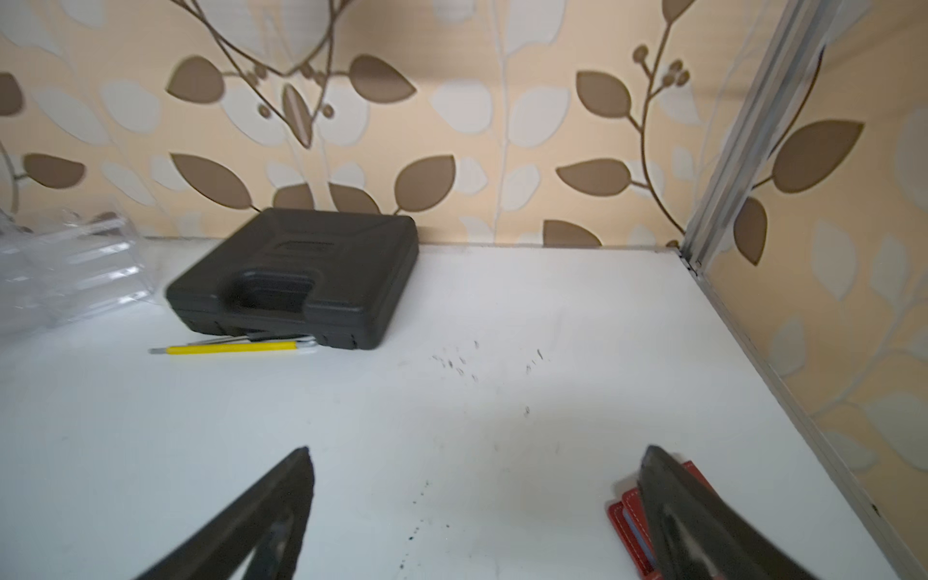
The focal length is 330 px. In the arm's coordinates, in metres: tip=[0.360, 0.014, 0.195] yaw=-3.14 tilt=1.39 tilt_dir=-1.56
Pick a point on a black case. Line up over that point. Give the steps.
Black case: at (307, 272)
Spot straight below the gripper: below the image
Offset right in the image ≈ -0.190 m
Offset up in the image ≈ 0.250 m
Image right, in the arm's axes = (cos(yaw), sin(yaw)) = (cos(-3.14), sin(-3.14)) = (-1.000, -0.002)
Image up, in the arm's axes = (-sin(yaw), cos(yaw)) = (0.002, -1.000)
Move = offset right × image right + offset up × image up = -0.190 × (-1.000, -0.002) + 0.250 × (0.002, -1.000) = (0.191, -0.250) m
Goal = tip + move = (0.360, 0.014) + (0.191, -0.250) = (0.551, -0.236) m
Distance to move = √(0.191² + (-0.250)²) = 0.315 m
Lined up already (within 0.02 m)? 0.315 ≥ 0.02, so no
